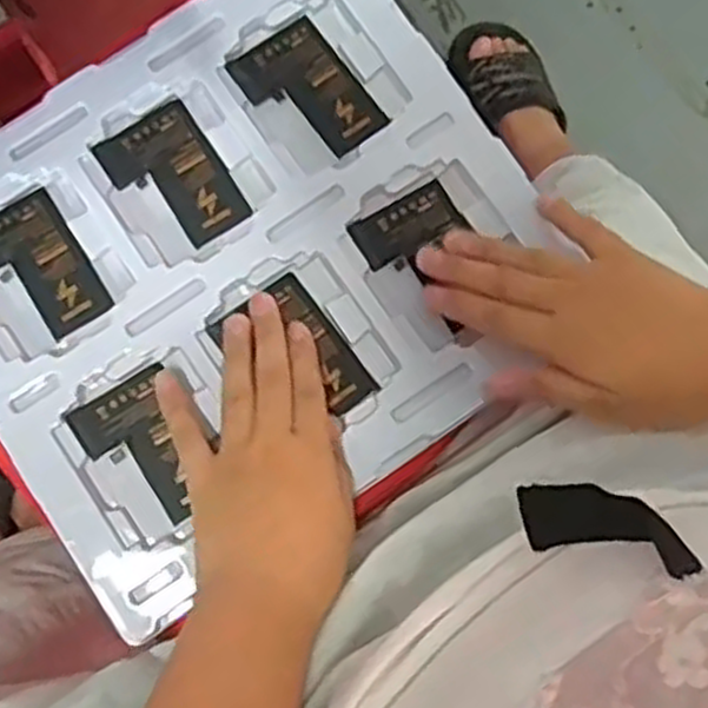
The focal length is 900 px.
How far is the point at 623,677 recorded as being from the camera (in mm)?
231

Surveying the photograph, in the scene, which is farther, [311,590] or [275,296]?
[275,296]

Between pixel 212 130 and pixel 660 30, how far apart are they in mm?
754

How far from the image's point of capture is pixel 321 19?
51.5 centimetres

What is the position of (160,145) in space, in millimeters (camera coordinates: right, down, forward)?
(-109, -118, 498)

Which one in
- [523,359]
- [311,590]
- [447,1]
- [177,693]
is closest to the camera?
[177,693]

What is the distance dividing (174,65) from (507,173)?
0.195 m

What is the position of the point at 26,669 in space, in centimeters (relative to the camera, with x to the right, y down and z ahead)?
(-19.0, 18.2, 51.2)

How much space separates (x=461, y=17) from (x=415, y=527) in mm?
783

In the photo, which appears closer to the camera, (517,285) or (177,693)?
(177,693)

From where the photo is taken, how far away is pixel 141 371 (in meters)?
0.486

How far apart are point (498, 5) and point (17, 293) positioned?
77.6 centimetres

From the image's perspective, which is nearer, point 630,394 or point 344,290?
point 630,394

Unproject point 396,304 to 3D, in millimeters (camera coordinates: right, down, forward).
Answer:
(22, -28, 498)

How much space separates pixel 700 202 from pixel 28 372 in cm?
83.5

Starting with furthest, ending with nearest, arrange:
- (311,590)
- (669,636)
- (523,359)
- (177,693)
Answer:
(523,359) > (311,590) > (177,693) > (669,636)

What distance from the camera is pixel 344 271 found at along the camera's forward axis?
1.622ft

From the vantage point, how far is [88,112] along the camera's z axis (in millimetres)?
490

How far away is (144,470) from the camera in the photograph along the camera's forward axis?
0.480 m

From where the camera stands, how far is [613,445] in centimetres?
45.6

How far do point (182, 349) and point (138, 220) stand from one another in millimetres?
77

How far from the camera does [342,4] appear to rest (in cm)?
50.9

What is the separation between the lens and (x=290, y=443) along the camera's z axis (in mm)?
442
